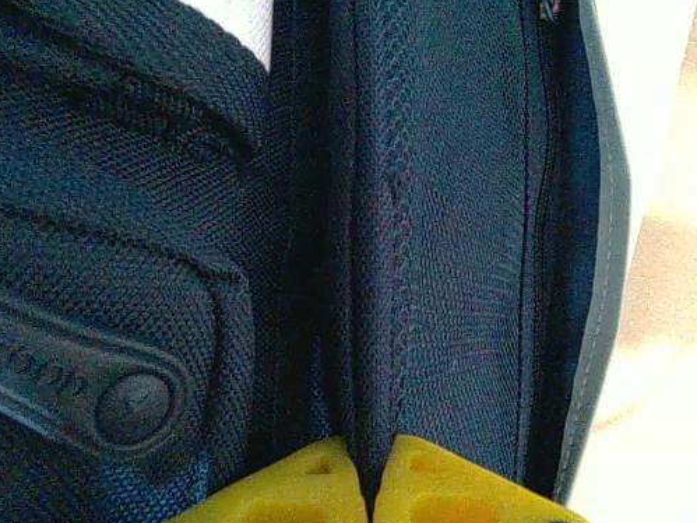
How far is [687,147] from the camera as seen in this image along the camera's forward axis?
1.962 feet

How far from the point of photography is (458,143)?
13.3 centimetres

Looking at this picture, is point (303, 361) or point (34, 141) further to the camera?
point (303, 361)

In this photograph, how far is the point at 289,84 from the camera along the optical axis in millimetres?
92

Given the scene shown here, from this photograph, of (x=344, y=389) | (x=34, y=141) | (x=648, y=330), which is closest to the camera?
(x=34, y=141)

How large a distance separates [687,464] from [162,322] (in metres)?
0.68

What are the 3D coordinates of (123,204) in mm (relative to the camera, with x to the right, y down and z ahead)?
(-29, -7, 71)

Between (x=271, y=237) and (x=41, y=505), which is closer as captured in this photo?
(x=41, y=505)

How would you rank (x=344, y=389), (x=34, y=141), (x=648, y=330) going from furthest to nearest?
(x=648, y=330) → (x=344, y=389) → (x=34, y=141)

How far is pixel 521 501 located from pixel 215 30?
76 millimetres

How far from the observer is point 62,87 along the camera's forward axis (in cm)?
6.7

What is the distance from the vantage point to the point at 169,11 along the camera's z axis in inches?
2.88

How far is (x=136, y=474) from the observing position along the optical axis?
72mm

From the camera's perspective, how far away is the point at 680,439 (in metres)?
0.59

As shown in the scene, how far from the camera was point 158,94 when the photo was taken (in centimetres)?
7.2

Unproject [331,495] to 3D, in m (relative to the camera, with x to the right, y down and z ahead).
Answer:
(-0.002, 0.030, 0.071)

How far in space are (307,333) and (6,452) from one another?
0.05 meters

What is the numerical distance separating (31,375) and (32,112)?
30 mm

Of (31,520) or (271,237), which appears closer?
(31,520)

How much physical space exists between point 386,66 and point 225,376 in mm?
54

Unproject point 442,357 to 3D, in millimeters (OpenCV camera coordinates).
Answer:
(22, 23, 130)

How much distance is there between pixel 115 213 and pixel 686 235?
0.66 meters

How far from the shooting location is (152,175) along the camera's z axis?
0.07 meters
